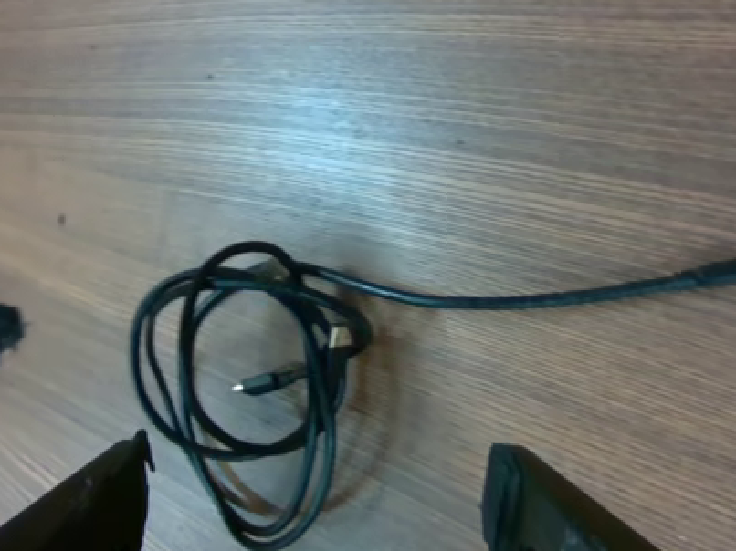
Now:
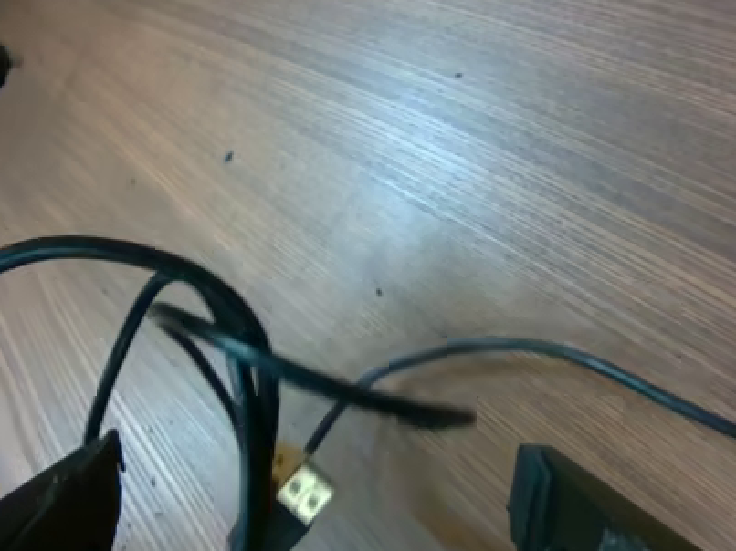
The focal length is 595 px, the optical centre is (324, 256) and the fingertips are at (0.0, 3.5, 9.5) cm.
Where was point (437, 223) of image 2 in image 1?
[233, 210]
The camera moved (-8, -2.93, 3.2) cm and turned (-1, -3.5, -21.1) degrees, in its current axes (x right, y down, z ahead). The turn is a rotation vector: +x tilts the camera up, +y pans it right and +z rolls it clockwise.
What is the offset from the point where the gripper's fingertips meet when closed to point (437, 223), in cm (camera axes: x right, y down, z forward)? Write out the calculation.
In image 1: (233, 210)
Lens distortion: small
With the camera's turn undone = (233, 210) rotated by (1, 3.5, 21.1) degrees = (293, 177)
Shift in x = 293 - 437 = -144 px
Pixels from centre = 293 - 324 = -31 px
Depth = (focal length · move right - pixels from centre · move ahead) / shift = (595 · (-8) - (-31) · 3.2) / (-144) = (-4760 - (-99.2)) / (-144) = -4660.8 / (-144) = 32.4 cm
Right of the camera = (x - centre x) · depth / focal length = (437 - 324) · 32.4 / 595 = 6.2 cm
Down from the camera = (y - centre y) · depth / focal length = (223 - 256) · 32.4 / 595 = -1.8 cm
Offset = (right, down, depth) - fingertips = (6.2, -1.8, 32.4) - (0.0, 3.5, 9.5) = (6.2, -5.3, 22.9) cm
Between the fingers? no
